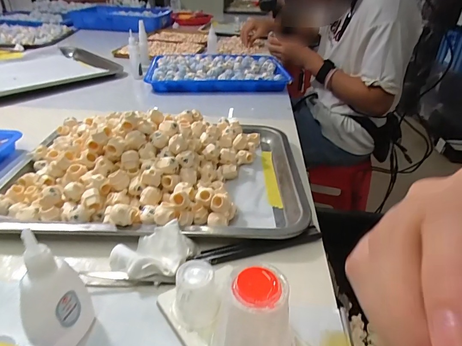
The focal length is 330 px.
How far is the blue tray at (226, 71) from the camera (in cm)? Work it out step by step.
Endpoints: (143, 78), (291, 78)
Real span ≈ 36.0 cm
Span in the image = 291 − 143 = 148 px
Depth = focal length × real span ÷ span in the image = 330 × 36.0 ÷ 148 = 80.3 cm
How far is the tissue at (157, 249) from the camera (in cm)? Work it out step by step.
Endpoints: (112, 270), (187, 237)
Real span ≈ 7.3 cm
Span in the image = √((187 − 112)² + (270 − 237)²) = 82 px
Depth = focal length × real span ÷ span in the image = 330 × 7.3 ÷ 82 = 29.4 cm
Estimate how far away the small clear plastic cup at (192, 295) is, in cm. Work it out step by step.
Endpoints: (200, 259), (193, 330)
Real span ≈ 5.3 cm
Span in the image = √((200 − 193)² + (330 − 259)²) = 71 px
Depth = focal length × real span ÷ span in the image = 330 × 5.3 ÷ 71 = 24.6 cm
